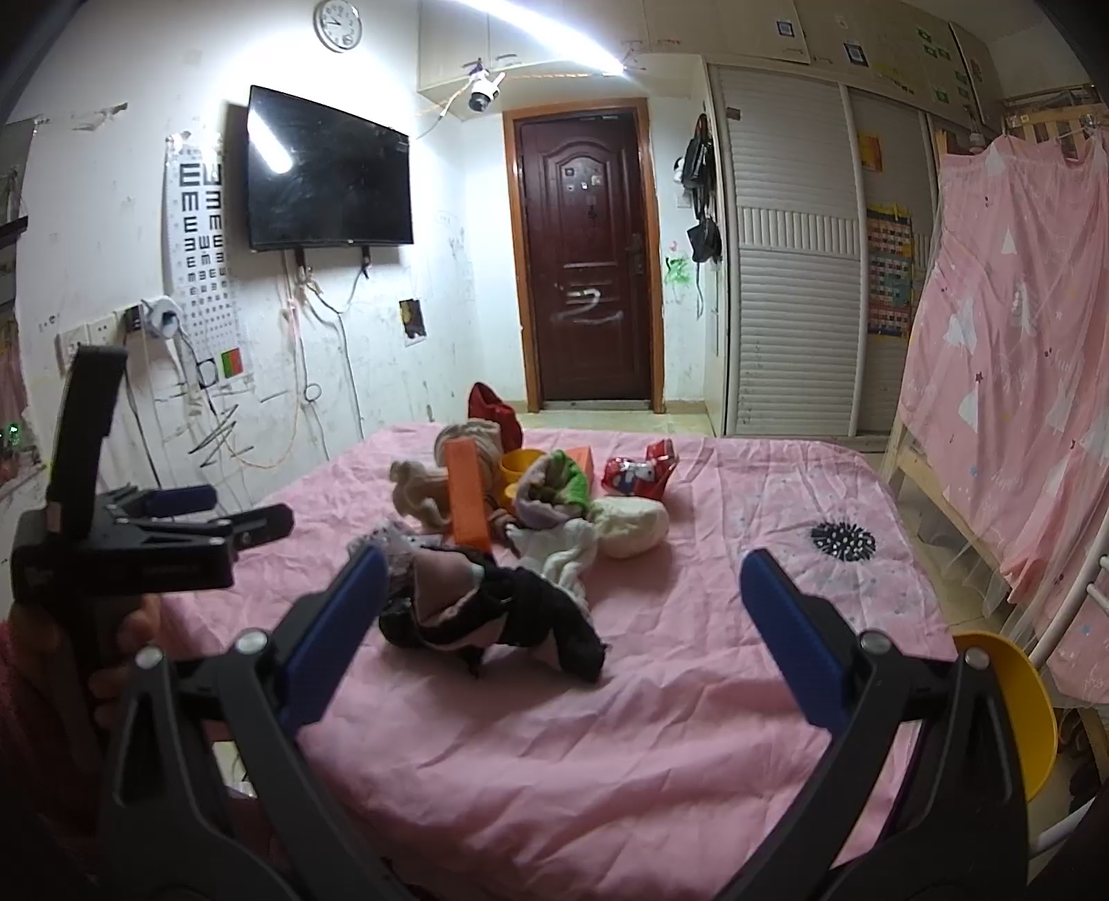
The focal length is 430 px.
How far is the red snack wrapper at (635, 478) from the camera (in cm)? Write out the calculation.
Real span ≈ 5.7 cm
Edge pixels: (608, 488), (677, 464)
Span in the image = √((677 - 608)² + (488 - 464)²) = 73 px
Depth = focal length × real span / span in the image = 430 × 5.7 / 73 = 33.6 cm
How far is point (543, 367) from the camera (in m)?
2.83
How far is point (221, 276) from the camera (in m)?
0.83
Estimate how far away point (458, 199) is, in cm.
229.6
